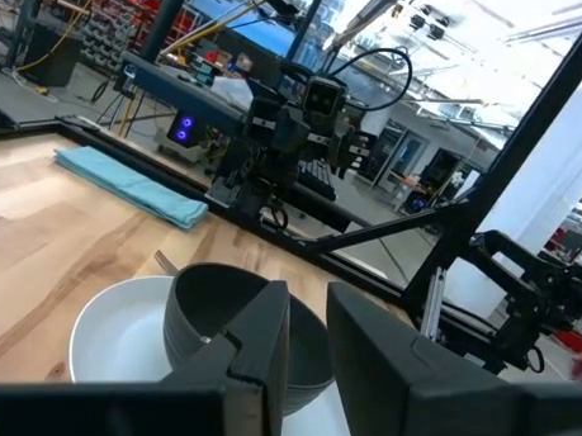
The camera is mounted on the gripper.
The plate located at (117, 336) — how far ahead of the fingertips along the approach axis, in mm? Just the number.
148

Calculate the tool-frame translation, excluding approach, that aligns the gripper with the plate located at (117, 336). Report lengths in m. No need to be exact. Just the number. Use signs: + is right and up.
(-0.12, -0.11)

